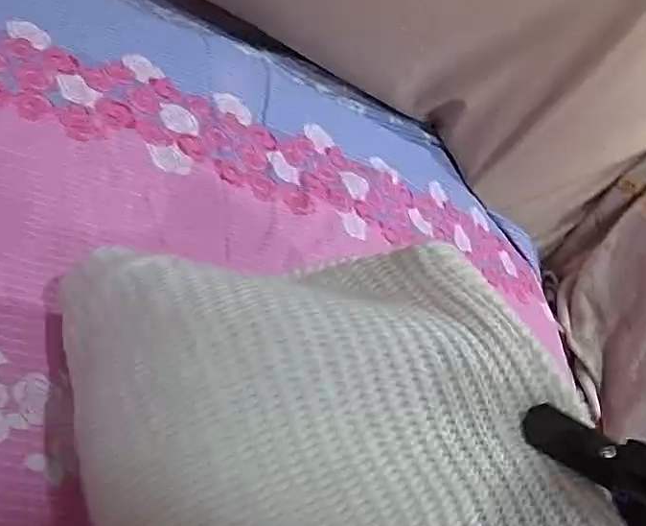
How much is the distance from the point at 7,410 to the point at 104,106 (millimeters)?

259 mm

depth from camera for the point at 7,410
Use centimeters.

23.6 cm

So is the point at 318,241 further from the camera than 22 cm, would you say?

Yep

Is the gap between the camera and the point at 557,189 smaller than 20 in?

Nope

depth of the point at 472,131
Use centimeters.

75.5 cm

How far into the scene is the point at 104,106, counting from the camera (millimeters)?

413 mm

